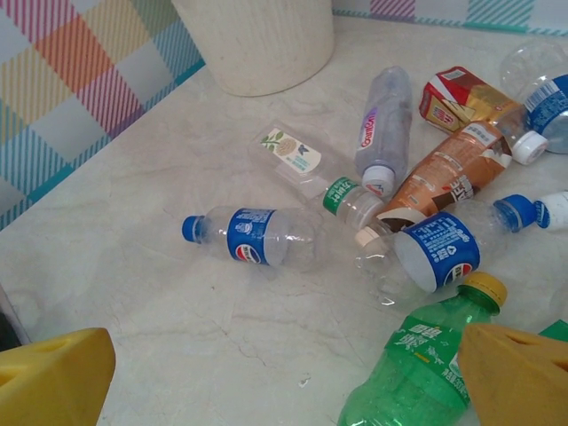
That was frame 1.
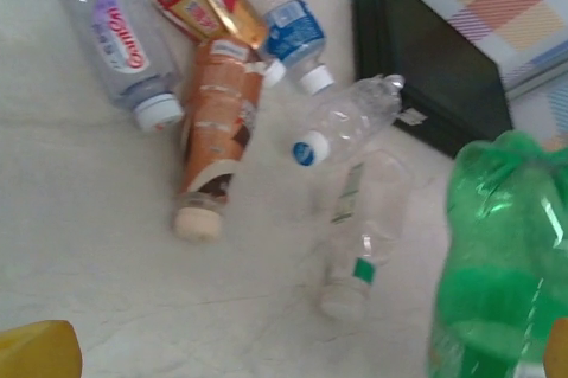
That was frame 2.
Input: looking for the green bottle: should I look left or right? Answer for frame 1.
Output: right
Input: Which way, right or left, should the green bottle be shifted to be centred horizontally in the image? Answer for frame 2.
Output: left
